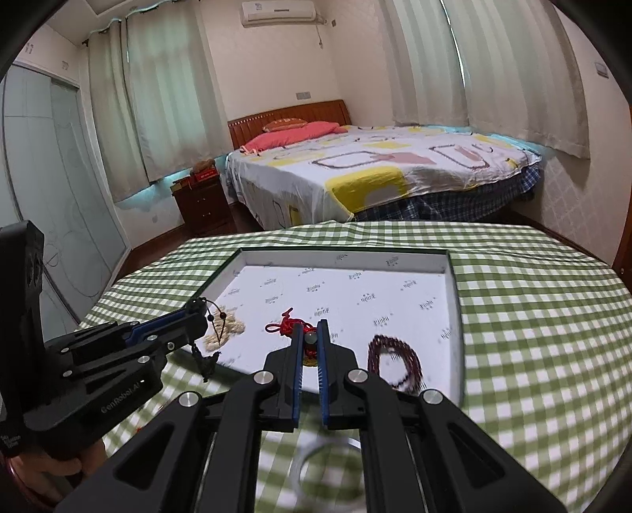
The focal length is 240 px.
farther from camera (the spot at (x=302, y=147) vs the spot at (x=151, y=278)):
the spot at (x=302, y=147)
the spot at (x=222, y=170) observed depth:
2164 mm
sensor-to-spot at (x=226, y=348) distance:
267 mm
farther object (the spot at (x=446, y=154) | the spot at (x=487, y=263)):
the spot at (x=446, y=154)
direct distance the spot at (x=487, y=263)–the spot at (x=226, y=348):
371 mm
